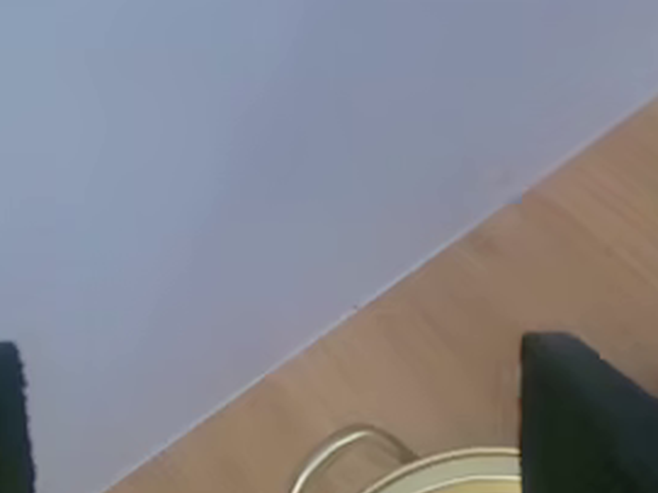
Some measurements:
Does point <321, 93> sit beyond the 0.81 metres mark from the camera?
no
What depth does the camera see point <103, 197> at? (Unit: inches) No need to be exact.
approximately 15 inches
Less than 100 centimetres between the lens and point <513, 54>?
yes
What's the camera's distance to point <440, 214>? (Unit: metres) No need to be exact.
approximately 0.51 metres
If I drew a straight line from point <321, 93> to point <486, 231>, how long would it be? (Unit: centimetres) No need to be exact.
approximately 17 centimetres
